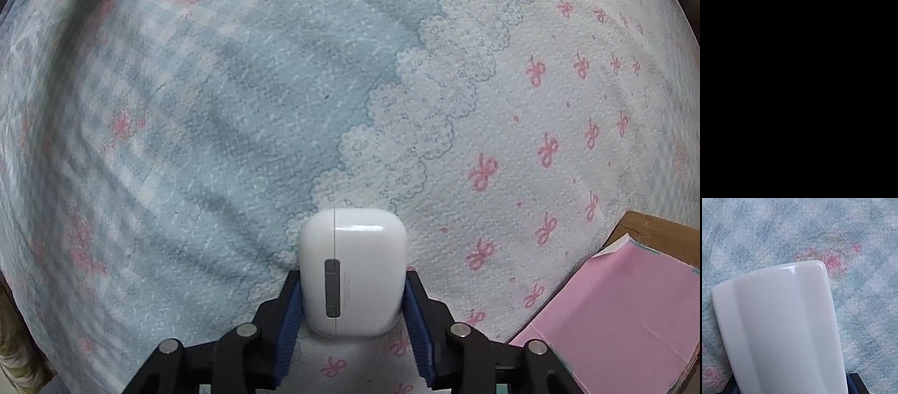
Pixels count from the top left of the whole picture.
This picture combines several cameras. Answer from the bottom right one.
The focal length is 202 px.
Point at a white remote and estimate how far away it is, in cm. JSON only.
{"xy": [783, 360], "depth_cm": 8.3}
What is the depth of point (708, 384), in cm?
9.7
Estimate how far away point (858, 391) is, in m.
0.083
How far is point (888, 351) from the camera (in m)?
0.095
